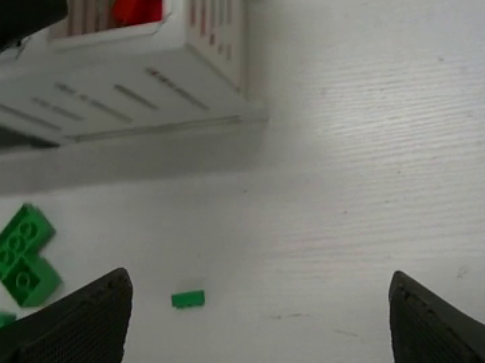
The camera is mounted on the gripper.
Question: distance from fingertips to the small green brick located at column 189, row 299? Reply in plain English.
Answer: Around 10 inches to the small green brick located at column 189, row 299.

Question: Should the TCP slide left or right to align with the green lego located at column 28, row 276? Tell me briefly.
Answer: Confirmed: left.

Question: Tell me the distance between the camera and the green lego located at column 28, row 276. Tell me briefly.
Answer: Close to 16 inches.

